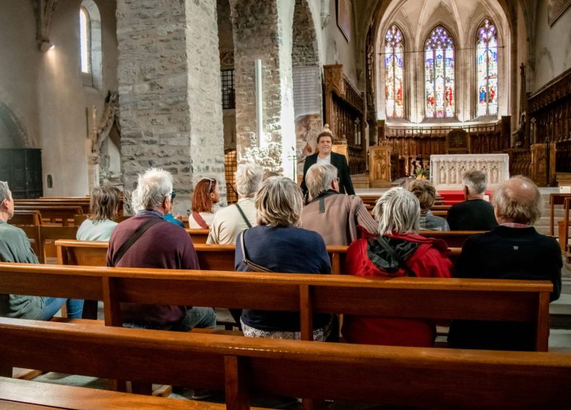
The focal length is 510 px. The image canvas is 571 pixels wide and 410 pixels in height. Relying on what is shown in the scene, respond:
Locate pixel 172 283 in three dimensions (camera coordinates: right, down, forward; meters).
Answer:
(-0.52, 0.36, 2.35)

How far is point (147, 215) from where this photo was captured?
8.99 ft

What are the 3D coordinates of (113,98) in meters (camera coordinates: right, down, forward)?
(-5.23, -3.25, 15.64)

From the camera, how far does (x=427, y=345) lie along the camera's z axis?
224cm

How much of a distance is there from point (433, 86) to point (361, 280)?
28117mm

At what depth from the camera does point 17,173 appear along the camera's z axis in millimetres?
12258

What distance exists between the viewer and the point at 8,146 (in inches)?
504

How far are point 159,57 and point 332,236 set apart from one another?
4.50m

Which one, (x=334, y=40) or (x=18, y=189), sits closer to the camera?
(x=18, y=189)

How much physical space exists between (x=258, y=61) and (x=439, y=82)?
21966 millimetres

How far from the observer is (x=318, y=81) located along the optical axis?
44.4 ft

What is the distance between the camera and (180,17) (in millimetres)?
6594

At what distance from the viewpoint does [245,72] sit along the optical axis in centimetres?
1045

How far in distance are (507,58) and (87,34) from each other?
65.0 ft

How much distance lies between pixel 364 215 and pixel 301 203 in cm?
88

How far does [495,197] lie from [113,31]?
1590 cm

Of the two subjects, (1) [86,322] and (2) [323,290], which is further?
(1) [86,322]

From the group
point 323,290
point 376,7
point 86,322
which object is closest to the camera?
point 323,290

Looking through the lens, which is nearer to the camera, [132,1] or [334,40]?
[132,1]

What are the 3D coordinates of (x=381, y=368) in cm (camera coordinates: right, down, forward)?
(25, 43, 134)

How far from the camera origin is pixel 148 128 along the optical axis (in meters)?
6.91

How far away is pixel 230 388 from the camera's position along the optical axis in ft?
4.48

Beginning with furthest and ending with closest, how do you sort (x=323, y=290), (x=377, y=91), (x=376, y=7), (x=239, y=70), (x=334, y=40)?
(x=377, y=91), (x=376, y=7), (x=334, y=40), (x=239, y=70), (x=323, y=290)
